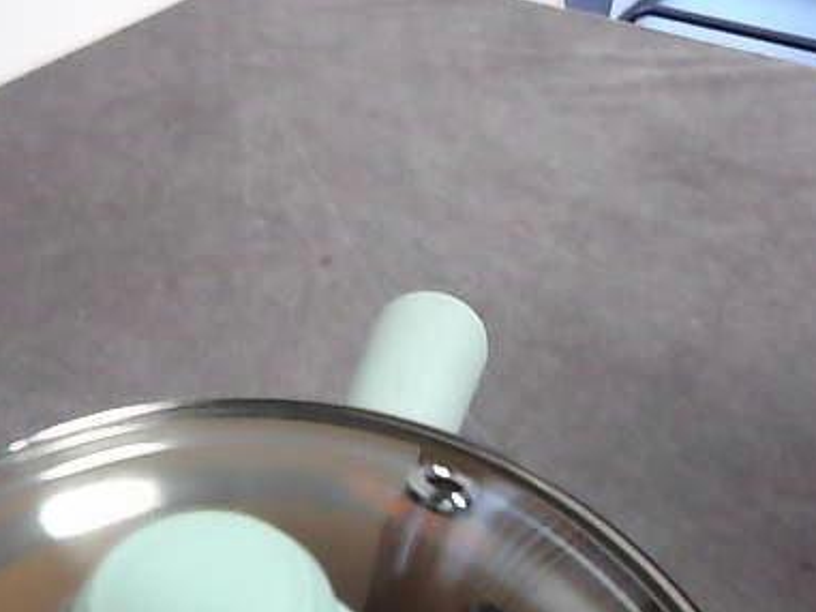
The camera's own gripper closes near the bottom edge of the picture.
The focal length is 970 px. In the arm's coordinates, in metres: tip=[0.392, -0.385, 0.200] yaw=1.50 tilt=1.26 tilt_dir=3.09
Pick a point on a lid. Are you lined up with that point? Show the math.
Lid: pixel (221, 602)
Going straight down, the gripper lands at: (278, 606)
Error right in the picture ≈ -0.005 m
Error up in the picture ≈ -0.017 m
Picture right, in the arm's axes = (cos(yaw), sin(yaw)) = (cos(1.50), sin(1.50)) = (0.071, 0.997)
Picture up, in the arm's axes = (-sin(yaw), cos(yaw)) = (-0.997, 0.071)
Move = error right * picture right + error up * picture up = -0.005 * (0.071, 0.997) + (-0.017) * (-0.997, 0.071) = (0.017, -0.006) m
Target = tip + move = (0.392, -0.385) + (0.017, -0.006) = (0.409, -0.391) m
Distance to move = sqrt(0.017^2 + (-0.006)^2) = 0.018 m
Lined up (within 0.02 m)? 0.018 < 0.02, so yes
